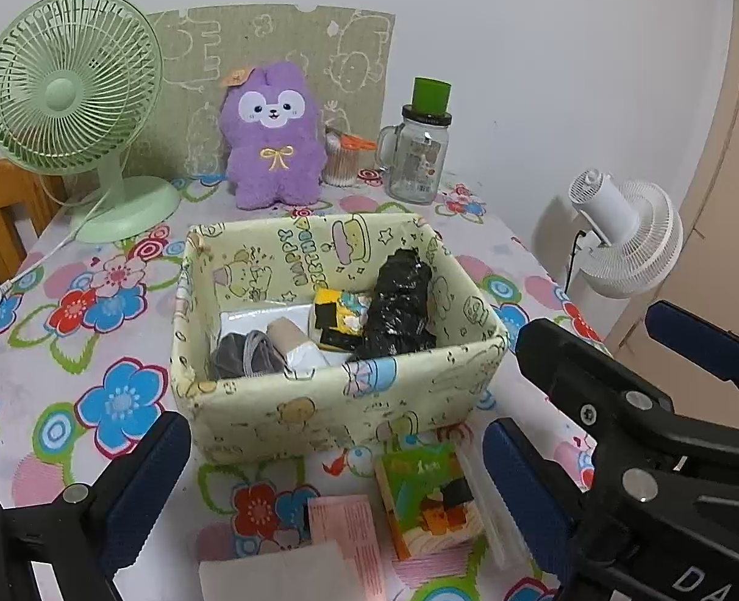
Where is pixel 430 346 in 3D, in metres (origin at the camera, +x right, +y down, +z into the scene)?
(0.046, 0.034, 0.279)

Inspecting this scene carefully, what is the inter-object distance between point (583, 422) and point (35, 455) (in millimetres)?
337

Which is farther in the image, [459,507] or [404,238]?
[404,238]

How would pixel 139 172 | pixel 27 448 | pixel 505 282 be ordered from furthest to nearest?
1. pixel 139 172
2. pixel 505 282
3. pixel 27 448

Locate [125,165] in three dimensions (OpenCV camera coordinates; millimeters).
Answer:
(-396, -229, 493)

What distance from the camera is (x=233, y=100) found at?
0.43 meters

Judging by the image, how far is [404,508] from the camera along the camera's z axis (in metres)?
0.20

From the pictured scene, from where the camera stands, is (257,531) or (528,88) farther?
(528,88)

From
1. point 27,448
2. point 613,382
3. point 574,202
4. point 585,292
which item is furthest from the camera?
point 585,292

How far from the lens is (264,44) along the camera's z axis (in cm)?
44.5

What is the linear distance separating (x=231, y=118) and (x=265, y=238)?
275 mm

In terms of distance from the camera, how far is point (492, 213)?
569mm

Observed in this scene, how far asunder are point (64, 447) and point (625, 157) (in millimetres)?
1167

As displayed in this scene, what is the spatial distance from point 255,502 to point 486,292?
31.8cm

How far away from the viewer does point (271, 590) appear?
14.8 cm

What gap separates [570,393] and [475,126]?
2.187 ft

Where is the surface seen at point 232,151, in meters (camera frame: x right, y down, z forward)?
(-0.182, -0.204, 0.454)

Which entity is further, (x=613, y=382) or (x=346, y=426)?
(x=346, y=426)

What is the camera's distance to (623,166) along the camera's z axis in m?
0.78

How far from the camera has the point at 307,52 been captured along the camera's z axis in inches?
18.62

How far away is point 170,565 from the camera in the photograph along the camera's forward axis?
16.3 centimetres

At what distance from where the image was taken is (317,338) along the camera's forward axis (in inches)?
11.57

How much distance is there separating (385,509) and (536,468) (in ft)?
0.57
